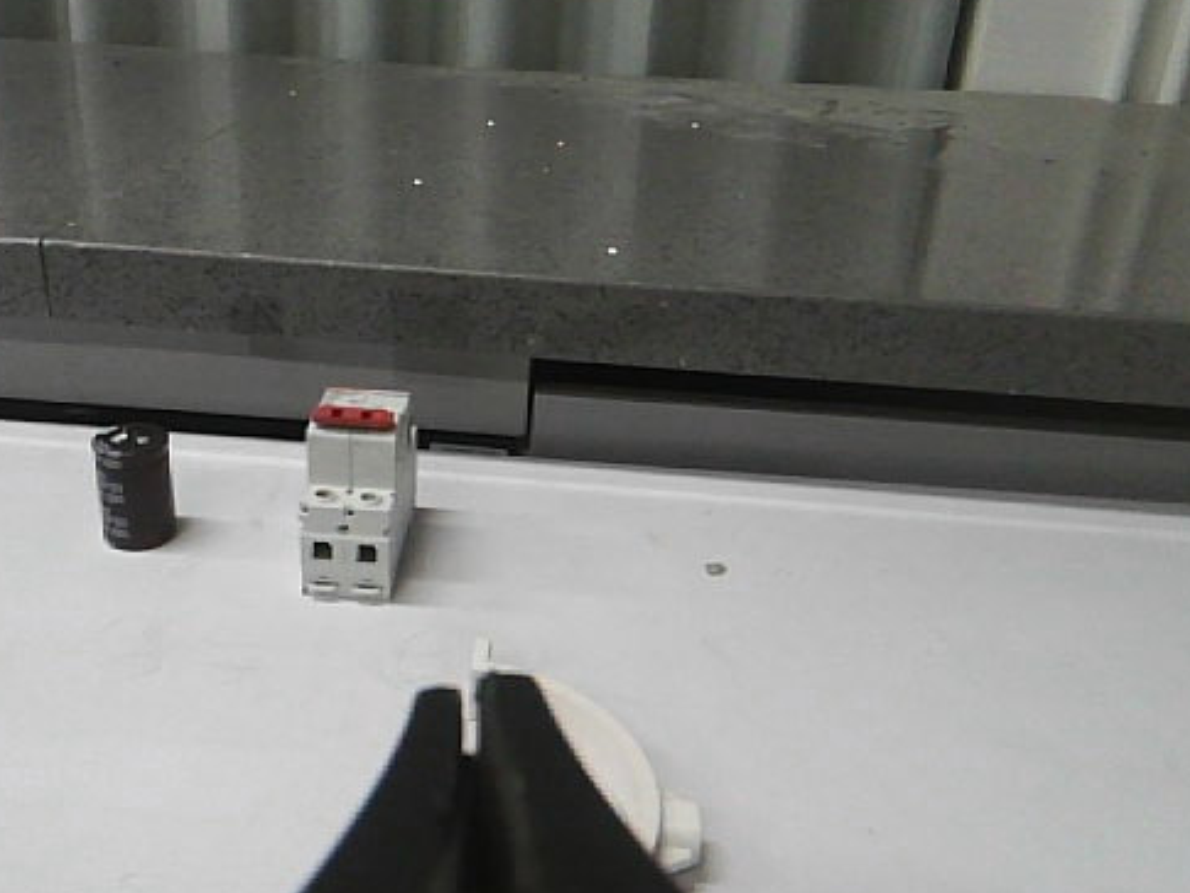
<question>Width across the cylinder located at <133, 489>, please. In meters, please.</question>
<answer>Close to 0.029 m.</answer>
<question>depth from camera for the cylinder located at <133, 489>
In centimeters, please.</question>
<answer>Roughly 49.8 cm.</answer>
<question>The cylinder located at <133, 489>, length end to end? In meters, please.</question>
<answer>I'd put the cylinder located at <133, 489> at 0.055 m.</answer>
